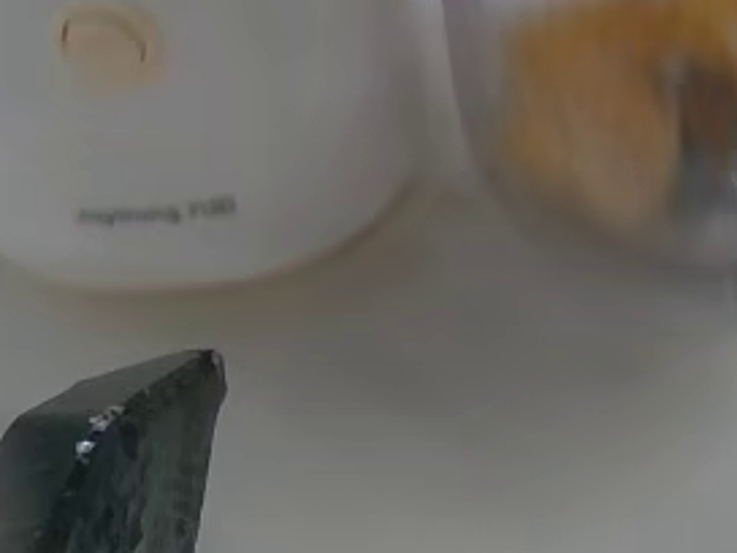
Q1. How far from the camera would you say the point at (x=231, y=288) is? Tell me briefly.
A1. The depth is 27.6 centimeters.

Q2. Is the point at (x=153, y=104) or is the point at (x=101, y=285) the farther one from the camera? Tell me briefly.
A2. The point at (x=101, y=285) is further.

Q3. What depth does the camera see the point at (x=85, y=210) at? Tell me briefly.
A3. Roughly 25.6 centimeters.

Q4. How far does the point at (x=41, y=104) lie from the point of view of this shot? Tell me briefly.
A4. I'd say 23.7 centimeters.

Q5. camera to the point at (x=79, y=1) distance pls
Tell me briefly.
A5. Maybe 21.8 centimeters.

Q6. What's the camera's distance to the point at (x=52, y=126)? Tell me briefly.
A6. Somewhere near 24.0 centimeters.

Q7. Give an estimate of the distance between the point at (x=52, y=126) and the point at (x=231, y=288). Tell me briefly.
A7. It comes to 6.1 centimeters.

